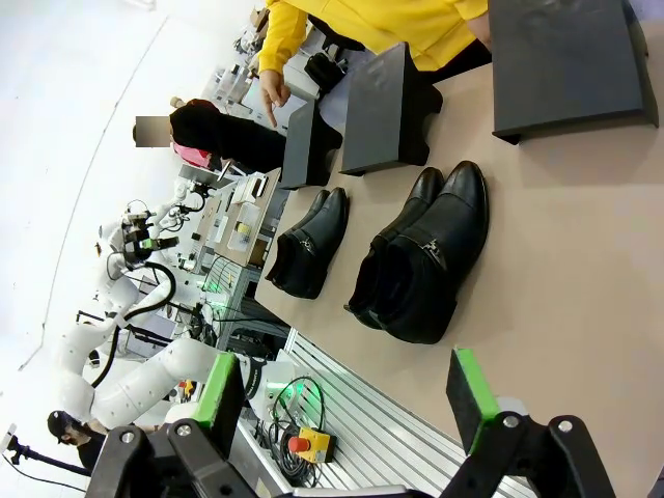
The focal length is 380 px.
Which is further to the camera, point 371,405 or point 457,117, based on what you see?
point 371,405

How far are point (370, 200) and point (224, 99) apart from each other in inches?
163.04

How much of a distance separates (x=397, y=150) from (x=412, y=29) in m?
0.373

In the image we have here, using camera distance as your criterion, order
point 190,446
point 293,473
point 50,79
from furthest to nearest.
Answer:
point 50,79, point 293,473, point 190,446

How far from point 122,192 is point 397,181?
440.0cm

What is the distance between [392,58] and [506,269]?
0.457 meters

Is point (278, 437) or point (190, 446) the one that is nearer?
point (190, 446)

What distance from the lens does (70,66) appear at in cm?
334.6

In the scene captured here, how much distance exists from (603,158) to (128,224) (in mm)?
1125

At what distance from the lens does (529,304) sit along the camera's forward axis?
0.390m

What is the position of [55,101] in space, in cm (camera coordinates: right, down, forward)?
(-333.9, -186.6, 339.3)

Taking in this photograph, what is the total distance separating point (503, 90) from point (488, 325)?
0.300 metres

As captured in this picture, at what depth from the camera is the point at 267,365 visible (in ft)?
3.536

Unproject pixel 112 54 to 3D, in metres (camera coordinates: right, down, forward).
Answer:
(-2.657, -2.433, 3.545)

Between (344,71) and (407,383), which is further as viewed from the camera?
(344,71)

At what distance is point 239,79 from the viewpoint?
13.548 feet

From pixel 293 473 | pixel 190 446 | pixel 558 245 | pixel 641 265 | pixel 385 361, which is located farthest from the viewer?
pixel 293 473

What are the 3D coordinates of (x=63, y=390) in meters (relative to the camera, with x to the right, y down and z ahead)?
(-0.622, 0.311, 0.676)

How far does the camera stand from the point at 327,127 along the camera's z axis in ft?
3.359

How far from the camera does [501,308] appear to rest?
0.423 metres

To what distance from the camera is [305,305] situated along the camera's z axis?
89.0 cm

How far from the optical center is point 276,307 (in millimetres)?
1038

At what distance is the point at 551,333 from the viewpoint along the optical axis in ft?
1.156
